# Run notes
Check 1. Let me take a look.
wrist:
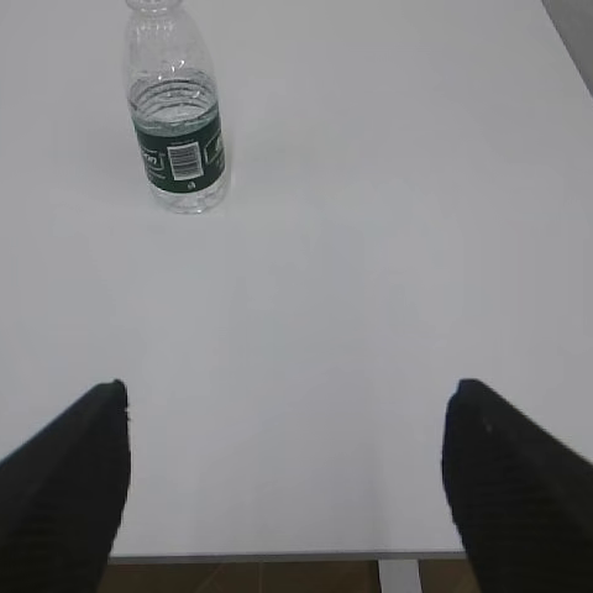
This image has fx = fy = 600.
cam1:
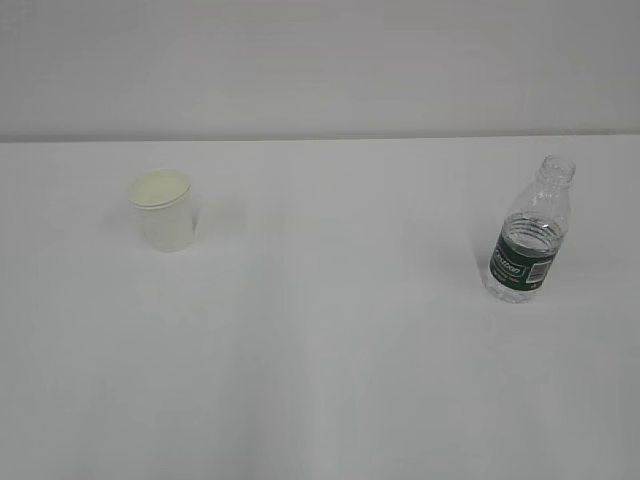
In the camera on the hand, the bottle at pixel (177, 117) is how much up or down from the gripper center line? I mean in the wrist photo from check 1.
up by 0.005 m
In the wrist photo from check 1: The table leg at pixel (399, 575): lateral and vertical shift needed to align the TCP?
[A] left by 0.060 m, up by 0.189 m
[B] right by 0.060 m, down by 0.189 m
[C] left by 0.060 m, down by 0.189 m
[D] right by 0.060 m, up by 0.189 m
B
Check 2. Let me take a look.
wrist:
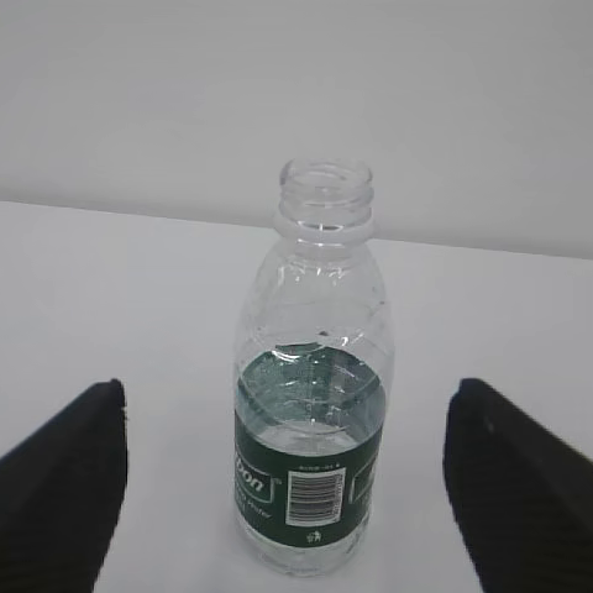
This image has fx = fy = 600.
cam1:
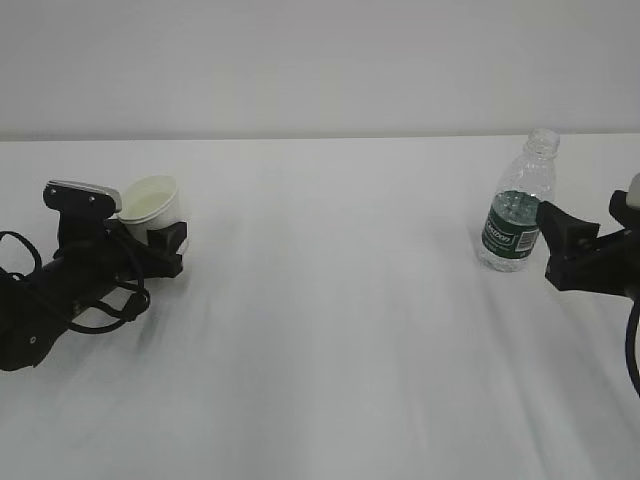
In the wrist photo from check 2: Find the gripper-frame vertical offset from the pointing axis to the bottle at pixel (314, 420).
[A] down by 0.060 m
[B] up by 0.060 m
A
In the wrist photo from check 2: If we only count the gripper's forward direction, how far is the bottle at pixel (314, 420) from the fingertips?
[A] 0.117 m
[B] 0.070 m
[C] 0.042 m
B
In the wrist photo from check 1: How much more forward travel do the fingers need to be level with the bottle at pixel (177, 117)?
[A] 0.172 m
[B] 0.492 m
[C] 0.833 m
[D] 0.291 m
D
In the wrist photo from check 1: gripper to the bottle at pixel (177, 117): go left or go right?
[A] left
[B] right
A
